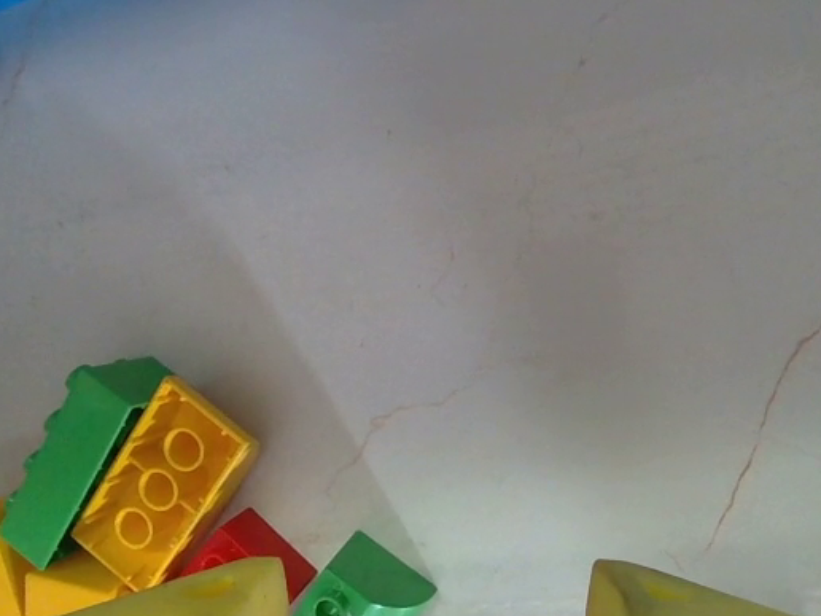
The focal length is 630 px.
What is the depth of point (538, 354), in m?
0.179
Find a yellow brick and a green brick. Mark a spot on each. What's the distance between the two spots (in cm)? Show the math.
Yellow brick: at (186, 457), depth ≈ 18.4 cm
Green brick: at (108, 397), depth ≈ 17.5 cm
Difference in the image plane ≈ 2.6 cm
Depth difference = 18.4 - 17.5 = 0.9 cm
Total distance = sqrt(difference in the image plane^2 + depth difference^2) = sqrt(2.6^2 + 0.9^2) = 2.8 cm
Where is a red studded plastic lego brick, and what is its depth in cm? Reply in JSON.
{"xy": [247, 534], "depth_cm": 19.3}
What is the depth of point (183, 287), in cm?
20.0
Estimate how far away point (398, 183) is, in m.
0.182
